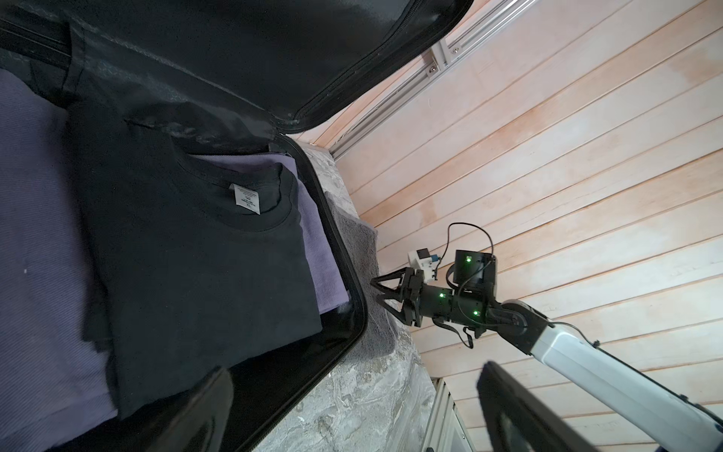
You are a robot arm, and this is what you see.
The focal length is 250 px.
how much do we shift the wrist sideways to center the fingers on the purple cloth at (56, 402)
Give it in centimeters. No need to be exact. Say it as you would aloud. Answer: Left: sixteen centimetres.
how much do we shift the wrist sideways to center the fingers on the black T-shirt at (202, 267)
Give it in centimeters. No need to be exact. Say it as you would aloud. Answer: Left: fourteen centimetres.
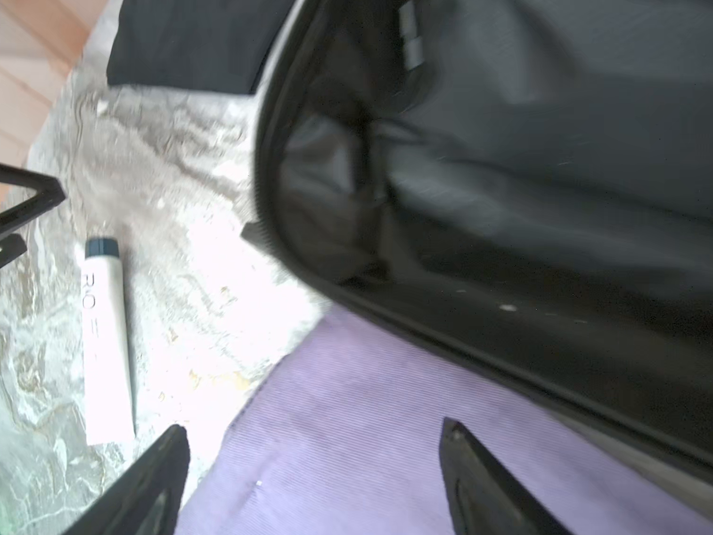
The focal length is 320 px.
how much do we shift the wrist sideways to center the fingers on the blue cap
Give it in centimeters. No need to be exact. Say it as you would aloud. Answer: Left: nineteen centimetres.
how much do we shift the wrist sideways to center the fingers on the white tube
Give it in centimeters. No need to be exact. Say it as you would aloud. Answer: Left: eighteen centimetres.
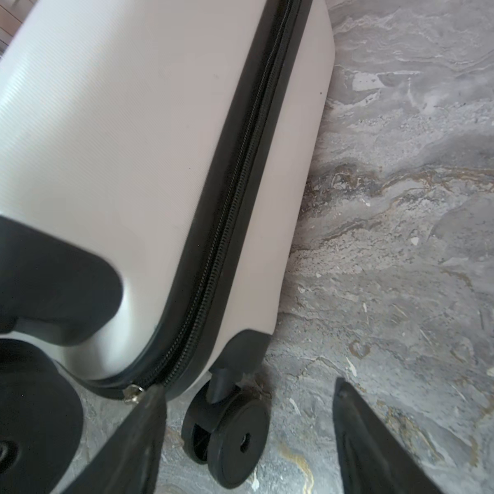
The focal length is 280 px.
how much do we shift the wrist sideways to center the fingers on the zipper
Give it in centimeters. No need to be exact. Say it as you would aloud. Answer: Left: four centimetres.
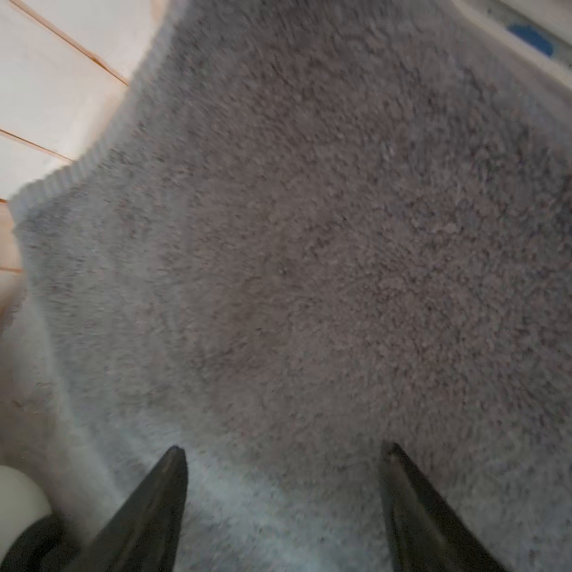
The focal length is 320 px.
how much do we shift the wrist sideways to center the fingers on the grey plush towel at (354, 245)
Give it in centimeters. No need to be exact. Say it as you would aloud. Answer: Right: three centimetres.
